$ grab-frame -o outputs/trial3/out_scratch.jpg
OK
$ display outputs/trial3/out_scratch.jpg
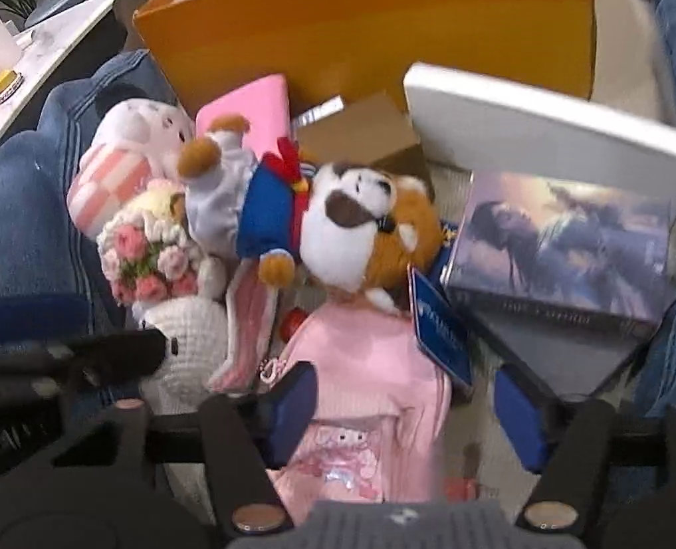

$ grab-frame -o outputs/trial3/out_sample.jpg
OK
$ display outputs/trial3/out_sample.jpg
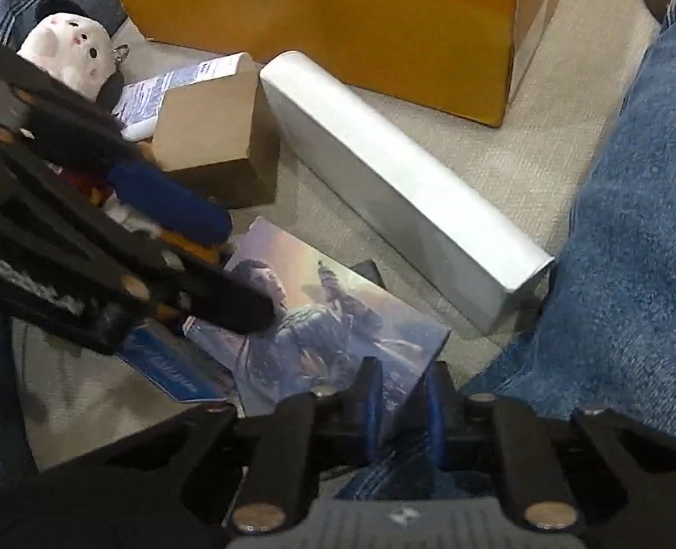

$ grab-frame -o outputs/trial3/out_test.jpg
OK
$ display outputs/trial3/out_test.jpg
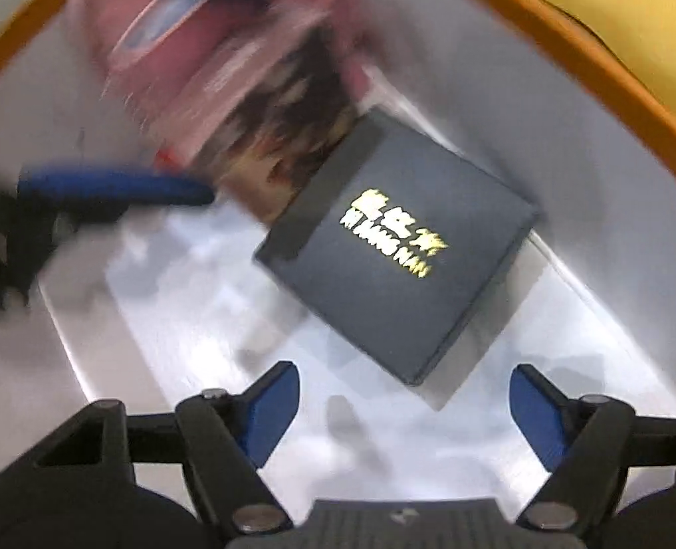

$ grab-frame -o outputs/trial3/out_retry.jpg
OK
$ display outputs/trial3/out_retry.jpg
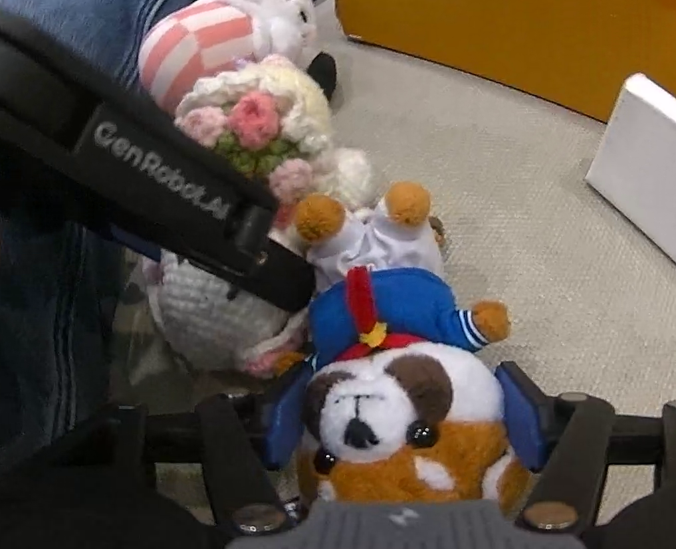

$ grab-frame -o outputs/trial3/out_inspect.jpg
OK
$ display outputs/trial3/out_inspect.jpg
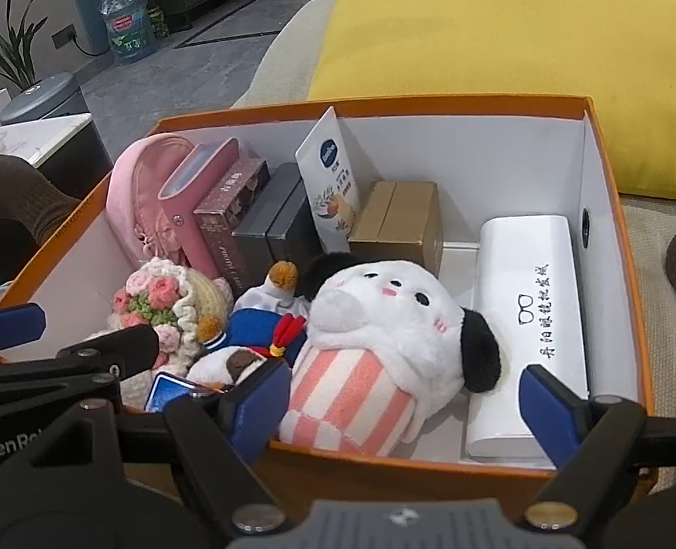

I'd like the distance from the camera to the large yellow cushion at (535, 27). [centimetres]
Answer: 31.0 centimetres
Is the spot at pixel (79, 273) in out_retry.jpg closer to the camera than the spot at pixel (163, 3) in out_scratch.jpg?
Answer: yes
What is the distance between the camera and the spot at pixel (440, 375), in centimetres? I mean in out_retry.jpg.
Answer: 9.9 centimetres
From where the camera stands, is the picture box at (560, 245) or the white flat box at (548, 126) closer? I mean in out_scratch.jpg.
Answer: the picture box
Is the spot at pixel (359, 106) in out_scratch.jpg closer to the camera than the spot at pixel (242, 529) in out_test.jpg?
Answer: no
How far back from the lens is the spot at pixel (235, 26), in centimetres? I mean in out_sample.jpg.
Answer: 27.5 centimetres
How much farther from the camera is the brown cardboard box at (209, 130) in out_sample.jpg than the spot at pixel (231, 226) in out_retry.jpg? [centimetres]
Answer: 10.3 centimetres
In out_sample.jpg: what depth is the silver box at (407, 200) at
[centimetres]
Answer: 18.0 centimetres
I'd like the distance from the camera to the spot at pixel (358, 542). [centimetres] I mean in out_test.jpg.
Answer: 5.6 centimetres
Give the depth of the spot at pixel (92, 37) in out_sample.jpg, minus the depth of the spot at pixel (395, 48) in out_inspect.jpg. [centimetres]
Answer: -6.9 centimetres
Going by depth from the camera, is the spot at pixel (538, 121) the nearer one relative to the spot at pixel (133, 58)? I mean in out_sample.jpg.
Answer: yes
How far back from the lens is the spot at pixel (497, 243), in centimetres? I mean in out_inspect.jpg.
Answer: 27.0 centimetres
